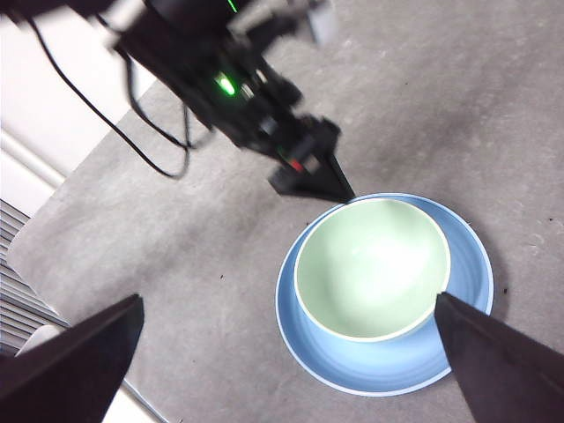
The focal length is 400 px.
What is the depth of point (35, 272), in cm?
64.0
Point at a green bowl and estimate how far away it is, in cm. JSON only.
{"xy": [373, 269], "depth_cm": 40.1}
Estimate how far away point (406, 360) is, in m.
0.337
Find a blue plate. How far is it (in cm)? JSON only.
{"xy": [402, 365], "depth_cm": 33.6}
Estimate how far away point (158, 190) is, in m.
0.629
